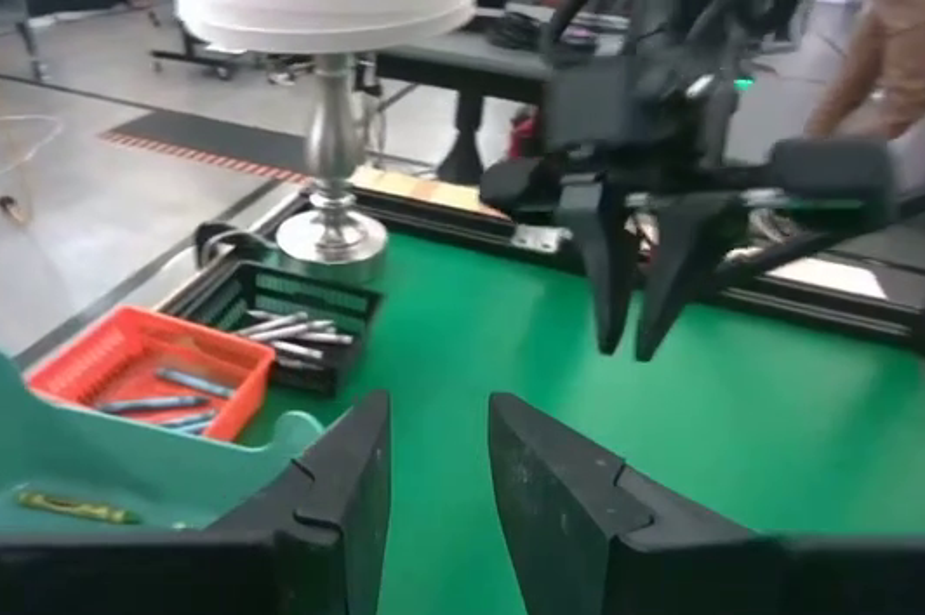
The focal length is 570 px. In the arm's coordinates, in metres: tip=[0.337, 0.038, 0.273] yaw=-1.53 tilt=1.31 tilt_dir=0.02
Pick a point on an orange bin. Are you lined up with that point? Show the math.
Orange bin: pixel (139, 341)
Spot straight below the gripper: below the image
Gap right in the image ≈ -0.216 m
Gap up in the image ≈ 0.314 m
Image right, in the arm's axes = (cos(yaw), sin(yaw)) = (cos(-1.53), sin(-1.53)) = (0.041, -0.999)
Image up, in the arm's axes = (-sin(yaw), cos(yaw)) = (0.999, 0.041)
Move = gap right × image right + gap up × image up = -0.216 × (0.041, -0.999) + 0.314 × (0.999, 0.041) = (0.305, 0.229) m
Goal = tip + move = (0.337, 0.038) + (0.305, 0.229) = (0.642, 0.267) m
Length of the move = √(0.305² + 0.229²) = 0.381 m
Lined up (within 0.02 m)? 0.381 ≥ 0.02, so no
